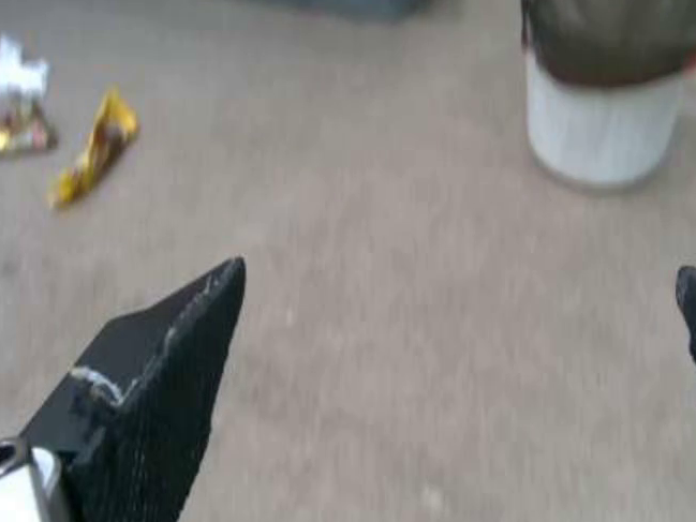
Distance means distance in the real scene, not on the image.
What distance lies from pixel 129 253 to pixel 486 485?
1.810 feet

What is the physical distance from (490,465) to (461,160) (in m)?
0.399

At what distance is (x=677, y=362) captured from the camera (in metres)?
0.508

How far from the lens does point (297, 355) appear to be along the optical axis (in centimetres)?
60.6

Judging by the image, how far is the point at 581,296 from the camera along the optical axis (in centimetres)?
58.6

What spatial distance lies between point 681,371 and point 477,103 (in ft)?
1.570

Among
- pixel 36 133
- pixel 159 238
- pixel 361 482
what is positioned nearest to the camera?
pixel 361 482

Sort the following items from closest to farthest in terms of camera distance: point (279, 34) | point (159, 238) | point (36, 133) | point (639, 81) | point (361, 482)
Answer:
1. point (361, 482)
2. point (639, 81)
3. point (159, 238)
4. point (36, 133)
5. point (279, 34)

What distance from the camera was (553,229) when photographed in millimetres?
659

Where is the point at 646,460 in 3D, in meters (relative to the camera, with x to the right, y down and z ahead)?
(0.276, 0.138, 0.457)

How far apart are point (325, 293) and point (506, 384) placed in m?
0.239

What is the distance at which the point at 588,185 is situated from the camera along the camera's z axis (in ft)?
2.294

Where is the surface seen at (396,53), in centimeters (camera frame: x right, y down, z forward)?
(9.8, -30.0, 103.0)

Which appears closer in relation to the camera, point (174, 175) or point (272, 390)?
point (272, 390)

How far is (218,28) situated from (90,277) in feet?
2.041

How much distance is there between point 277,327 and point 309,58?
563 mm

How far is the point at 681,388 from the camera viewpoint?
0.491 metres

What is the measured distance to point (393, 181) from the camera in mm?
778

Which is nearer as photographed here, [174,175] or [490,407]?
[490,407]

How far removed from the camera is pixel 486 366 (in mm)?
552

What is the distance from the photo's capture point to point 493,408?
20.42 inches

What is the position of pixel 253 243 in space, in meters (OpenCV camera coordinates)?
(-0.125, -0.016, 0.743)
